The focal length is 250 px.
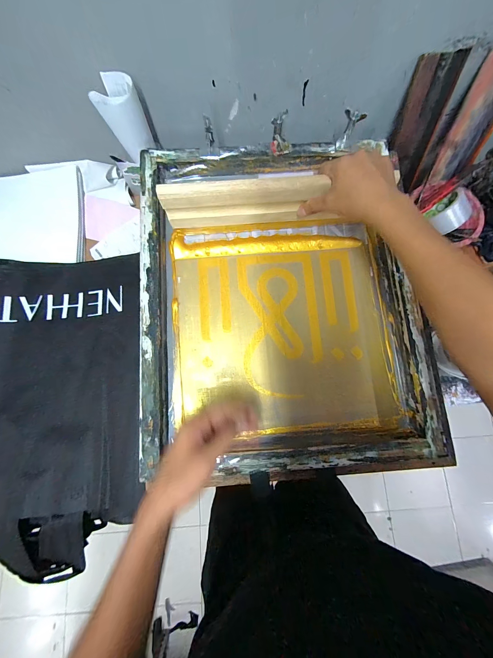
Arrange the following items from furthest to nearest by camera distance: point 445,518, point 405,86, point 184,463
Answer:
point 445,518
point 405,86
point 184,463

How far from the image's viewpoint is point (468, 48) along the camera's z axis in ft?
1.481

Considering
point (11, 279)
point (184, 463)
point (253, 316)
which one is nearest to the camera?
point (184, 463)

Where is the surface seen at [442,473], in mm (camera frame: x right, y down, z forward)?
(970, 713, 1264)

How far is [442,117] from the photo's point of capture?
543 mm

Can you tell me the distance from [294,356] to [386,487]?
48.76 inches

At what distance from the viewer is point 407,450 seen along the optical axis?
380 mm

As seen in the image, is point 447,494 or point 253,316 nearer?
point 253,316

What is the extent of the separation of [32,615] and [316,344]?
6.491 ft

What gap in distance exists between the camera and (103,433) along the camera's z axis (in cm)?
51.2

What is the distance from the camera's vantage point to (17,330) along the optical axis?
1.847 feet

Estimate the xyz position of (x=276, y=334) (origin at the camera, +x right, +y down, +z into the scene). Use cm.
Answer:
(5.2, 1.0, 44.7)

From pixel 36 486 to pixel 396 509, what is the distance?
1.448m

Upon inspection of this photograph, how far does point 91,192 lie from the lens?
63.7cm

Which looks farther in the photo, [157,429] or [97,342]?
[97,342]

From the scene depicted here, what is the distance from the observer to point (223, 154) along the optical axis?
1.512 ft

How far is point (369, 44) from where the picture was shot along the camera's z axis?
0.460m

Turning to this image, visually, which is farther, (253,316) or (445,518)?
(445,518)

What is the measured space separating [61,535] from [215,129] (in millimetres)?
883

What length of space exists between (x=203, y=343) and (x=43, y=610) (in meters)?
1.871

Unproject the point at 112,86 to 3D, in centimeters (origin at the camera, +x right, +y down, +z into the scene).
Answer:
(-23.8, -43.0, 45.1)

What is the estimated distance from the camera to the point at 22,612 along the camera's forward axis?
48.20 inches

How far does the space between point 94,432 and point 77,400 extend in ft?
0.254
